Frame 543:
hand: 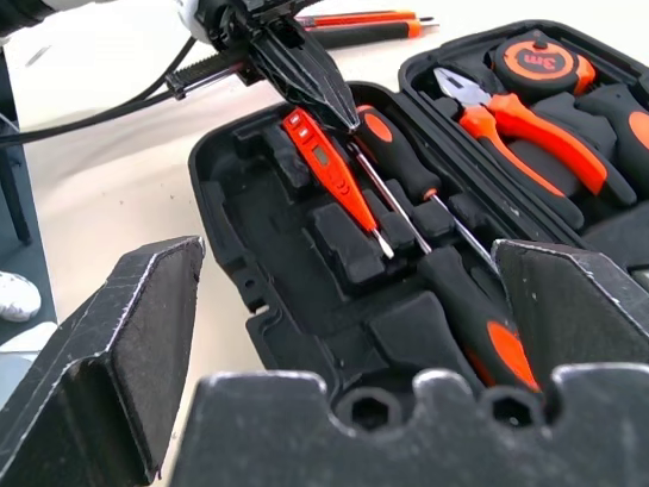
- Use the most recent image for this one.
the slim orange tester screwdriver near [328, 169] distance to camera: 0.273 meters.
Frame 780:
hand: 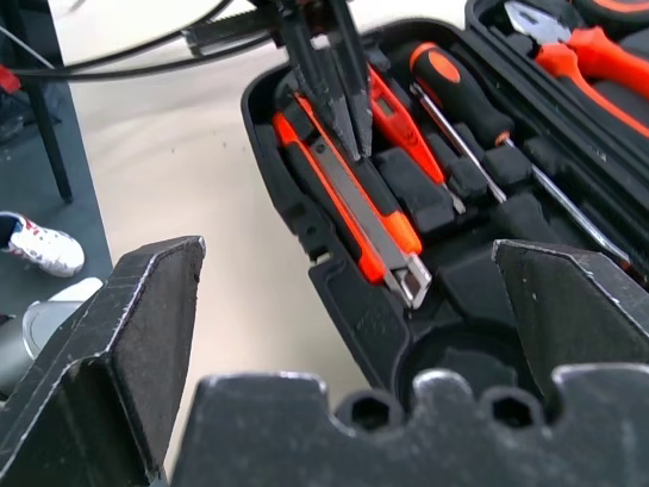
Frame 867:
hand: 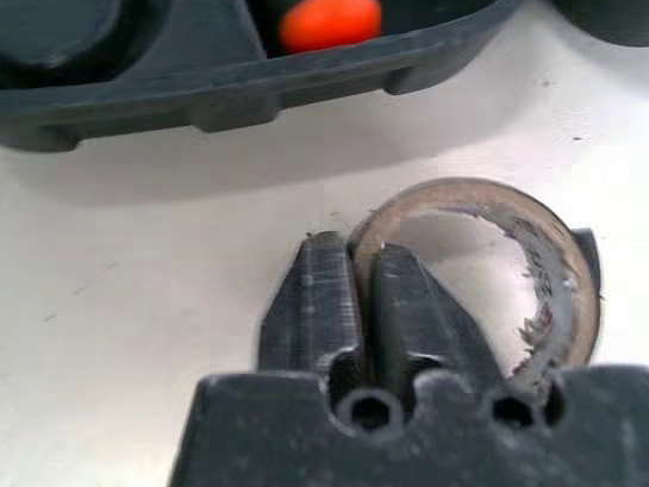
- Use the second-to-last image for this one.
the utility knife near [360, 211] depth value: 0.225 meters.
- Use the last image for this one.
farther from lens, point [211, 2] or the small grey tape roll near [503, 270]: The small grey tape roll near [503, 270].
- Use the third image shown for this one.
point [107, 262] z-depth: 0.107 meters.
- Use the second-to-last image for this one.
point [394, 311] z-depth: 0.194 meters.
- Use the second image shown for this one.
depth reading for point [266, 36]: 0.266 meters.
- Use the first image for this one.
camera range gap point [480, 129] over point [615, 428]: 0.238 meters.
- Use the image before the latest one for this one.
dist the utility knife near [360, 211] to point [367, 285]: 0.040 meters.
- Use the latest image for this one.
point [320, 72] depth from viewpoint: 0.087 meters.
